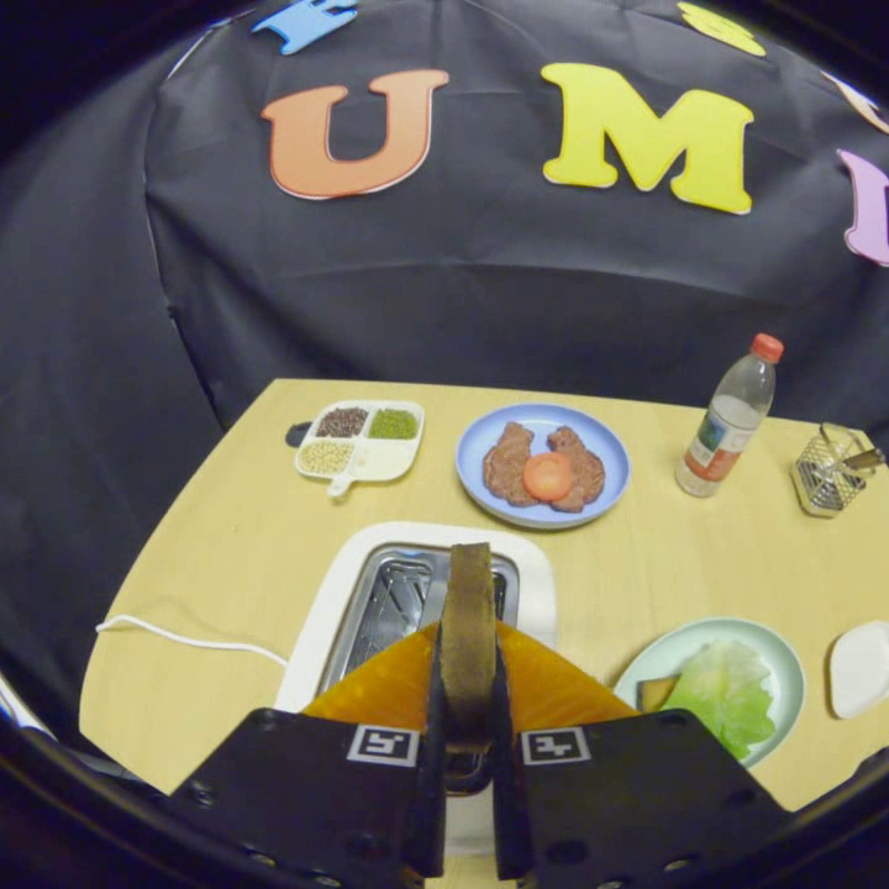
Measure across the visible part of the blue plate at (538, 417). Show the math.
Real span: about 21.3 cm
Edge pixels: (456, 466), (630, 466)
Span in pixels = 630 - 456 = 174 px
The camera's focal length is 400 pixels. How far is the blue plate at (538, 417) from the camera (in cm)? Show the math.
Depth = focal length * real span / span in pixels = 400 * 21.3 / 174 = 49.0 cm
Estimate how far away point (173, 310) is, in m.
0.58
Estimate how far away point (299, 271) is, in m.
0.57
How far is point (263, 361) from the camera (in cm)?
69.8
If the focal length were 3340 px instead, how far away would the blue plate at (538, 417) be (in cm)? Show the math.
Depth = focal length * real span / span in pixels = 3340 * 21.3 / 174 = 408.9 cm
